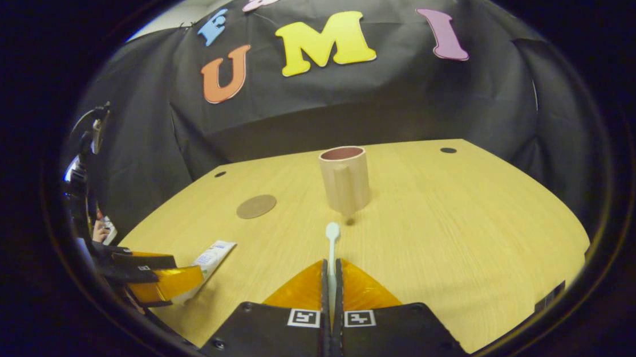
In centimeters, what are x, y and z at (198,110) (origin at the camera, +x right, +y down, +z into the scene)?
(-63.9, -40.3, 74.5)

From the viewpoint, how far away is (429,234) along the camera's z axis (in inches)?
8.11

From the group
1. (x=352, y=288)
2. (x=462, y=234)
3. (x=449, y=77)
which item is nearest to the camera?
(x=352, y=288)

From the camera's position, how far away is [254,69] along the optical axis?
612 mm

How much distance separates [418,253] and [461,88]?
0.656 metres

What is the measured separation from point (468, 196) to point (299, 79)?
2.203ft

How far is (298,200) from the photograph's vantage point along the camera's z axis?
0.369 m

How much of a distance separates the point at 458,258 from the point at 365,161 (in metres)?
0.222

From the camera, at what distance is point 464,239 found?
174 millimetres

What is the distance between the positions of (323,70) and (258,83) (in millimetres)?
278

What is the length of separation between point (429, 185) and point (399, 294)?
25.8 cm

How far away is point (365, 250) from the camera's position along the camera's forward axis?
214 mm

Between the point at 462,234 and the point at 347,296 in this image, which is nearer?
the point at 347,296

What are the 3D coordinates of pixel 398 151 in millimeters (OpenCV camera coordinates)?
(255, -101, 537)

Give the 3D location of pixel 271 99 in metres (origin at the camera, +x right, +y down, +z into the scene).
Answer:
(-0.191, -0.357, 0.649)

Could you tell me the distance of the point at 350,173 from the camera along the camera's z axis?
10.95 inches

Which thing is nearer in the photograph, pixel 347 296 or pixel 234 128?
pixel 347 296

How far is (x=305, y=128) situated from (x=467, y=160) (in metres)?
0.570

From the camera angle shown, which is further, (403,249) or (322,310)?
(403,249)

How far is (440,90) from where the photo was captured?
0.460 m

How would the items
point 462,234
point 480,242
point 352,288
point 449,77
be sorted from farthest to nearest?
point 449,77
point 462,234
point 480,242
point 352,288

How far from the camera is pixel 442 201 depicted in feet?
0.850

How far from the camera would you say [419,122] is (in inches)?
21.72
